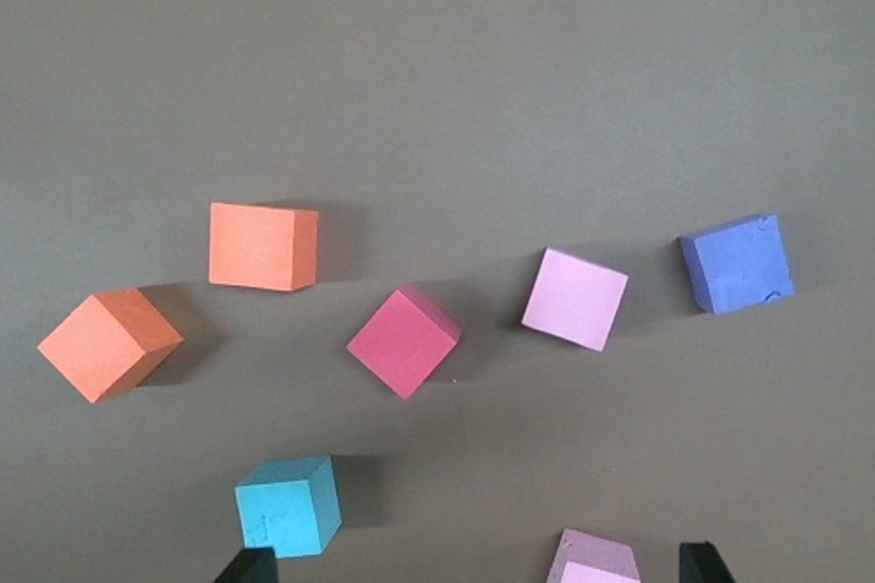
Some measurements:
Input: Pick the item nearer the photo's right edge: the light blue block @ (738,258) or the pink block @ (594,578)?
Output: the light blue block
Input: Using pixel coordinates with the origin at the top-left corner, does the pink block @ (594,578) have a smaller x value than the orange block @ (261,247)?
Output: no
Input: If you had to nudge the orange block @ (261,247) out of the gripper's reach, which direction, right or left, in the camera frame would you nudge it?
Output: left
